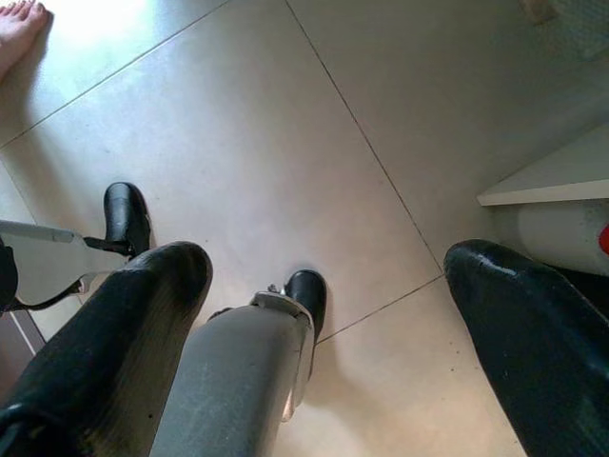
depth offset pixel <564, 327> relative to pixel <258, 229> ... -0.570 m
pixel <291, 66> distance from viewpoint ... 0.629 m
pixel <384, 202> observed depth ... 0.633 m
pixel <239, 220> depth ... 0.633 m
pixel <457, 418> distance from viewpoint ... 0.624 m
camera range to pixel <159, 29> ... 0.646 m
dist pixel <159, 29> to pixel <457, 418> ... 0.811 m
